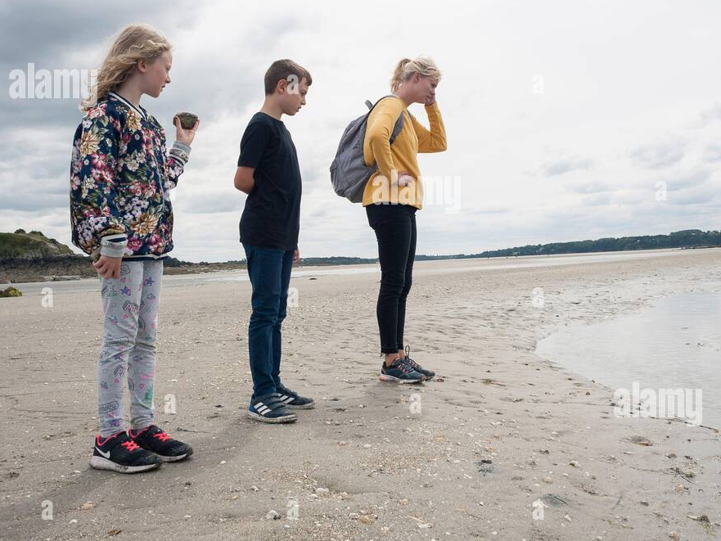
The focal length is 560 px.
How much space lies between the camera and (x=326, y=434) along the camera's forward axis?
4110 mm

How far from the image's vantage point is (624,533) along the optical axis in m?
2.73

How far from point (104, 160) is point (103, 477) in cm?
180

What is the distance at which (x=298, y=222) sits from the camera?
462 centimetres

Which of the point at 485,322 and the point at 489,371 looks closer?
the point at 489,371

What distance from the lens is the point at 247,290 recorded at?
1968 cm

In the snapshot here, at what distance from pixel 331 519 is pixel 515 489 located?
1098 millimetres

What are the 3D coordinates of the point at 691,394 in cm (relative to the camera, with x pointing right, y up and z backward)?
(322, -121, -526)

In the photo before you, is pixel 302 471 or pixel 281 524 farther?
pixel 302 471

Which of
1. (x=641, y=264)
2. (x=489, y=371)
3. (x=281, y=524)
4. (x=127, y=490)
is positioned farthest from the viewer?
(x=641, y=264)

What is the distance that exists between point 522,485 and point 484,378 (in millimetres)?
2766

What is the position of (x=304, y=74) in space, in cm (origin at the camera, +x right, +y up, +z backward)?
(-45, 163, -460)

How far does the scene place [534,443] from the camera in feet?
13.0

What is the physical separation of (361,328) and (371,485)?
21.5ft

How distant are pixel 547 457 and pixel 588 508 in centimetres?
73

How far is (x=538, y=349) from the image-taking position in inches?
313

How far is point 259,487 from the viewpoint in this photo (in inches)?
125

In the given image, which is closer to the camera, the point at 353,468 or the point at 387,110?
the point at 353,468

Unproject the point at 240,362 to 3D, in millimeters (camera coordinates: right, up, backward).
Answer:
(-1399, -1079, -6913)

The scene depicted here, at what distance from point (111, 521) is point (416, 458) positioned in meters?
1.67

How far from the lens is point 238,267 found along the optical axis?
5769 cm

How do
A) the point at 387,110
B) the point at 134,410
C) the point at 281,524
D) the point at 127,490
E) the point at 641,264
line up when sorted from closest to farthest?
the point at 281,524, the point at 127,490, the point at 134,410, the point at 387,110, the point at 641,264

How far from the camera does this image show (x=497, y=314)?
11.7 metres
